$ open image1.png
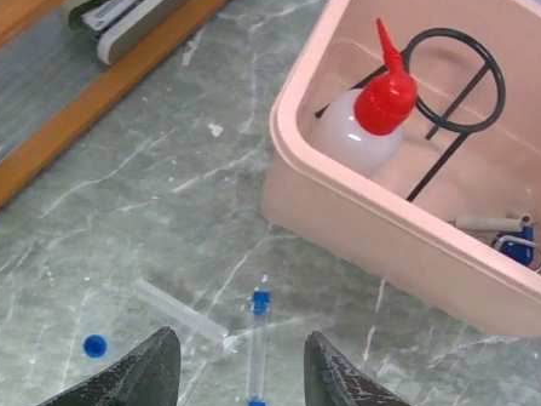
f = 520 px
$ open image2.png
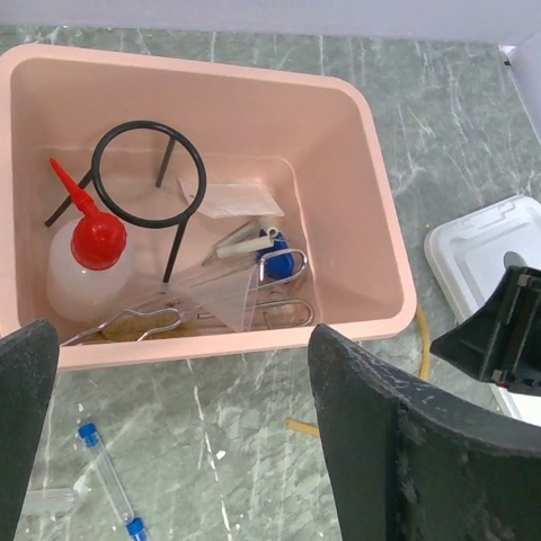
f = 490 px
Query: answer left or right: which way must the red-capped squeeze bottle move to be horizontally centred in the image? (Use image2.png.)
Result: right
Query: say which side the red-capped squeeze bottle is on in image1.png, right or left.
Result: right
